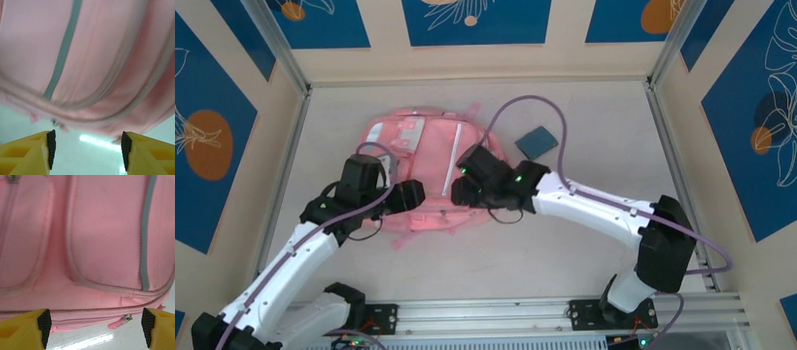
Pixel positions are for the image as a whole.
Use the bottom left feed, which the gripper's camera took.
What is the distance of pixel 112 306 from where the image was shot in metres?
0.16

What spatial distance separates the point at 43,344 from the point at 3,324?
0.03 metres

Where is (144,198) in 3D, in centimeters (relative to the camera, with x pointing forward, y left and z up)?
(17.3, -7.1, 7.9)

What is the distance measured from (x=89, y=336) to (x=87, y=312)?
13.1cm

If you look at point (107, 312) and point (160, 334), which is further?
point (107, 312)

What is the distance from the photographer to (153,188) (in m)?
0.18

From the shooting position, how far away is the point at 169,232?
183mm

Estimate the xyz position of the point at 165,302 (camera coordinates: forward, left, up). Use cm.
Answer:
(34.1, -19.1, -9.9)

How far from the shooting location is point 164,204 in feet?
0.61

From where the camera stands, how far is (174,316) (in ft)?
0.24

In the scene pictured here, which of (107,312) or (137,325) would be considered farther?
(137,325)

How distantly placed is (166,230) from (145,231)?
0.04 metres

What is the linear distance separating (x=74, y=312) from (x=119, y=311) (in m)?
0.05

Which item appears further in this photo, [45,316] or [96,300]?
[96,300]

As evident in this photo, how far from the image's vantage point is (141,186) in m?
0.17

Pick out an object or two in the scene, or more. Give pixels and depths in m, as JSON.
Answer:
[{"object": "grey strip", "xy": [145, 240], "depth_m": 0.167}]

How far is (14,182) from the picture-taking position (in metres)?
0.13

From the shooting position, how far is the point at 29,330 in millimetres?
68
